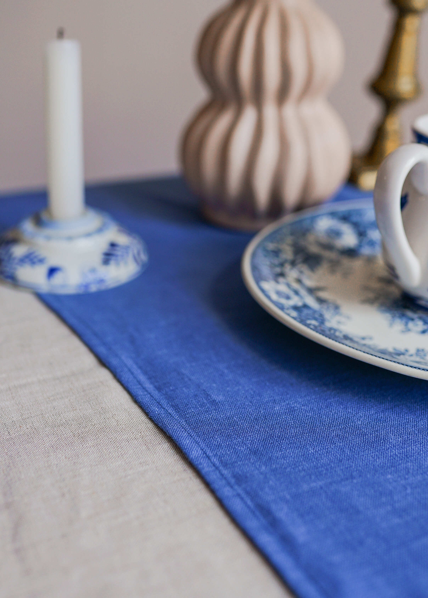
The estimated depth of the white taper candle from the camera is 56.0 cm.
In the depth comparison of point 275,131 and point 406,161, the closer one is point 406,161.
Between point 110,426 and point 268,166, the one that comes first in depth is point 110,426.
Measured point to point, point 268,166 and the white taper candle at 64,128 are 15.1 cm apart.
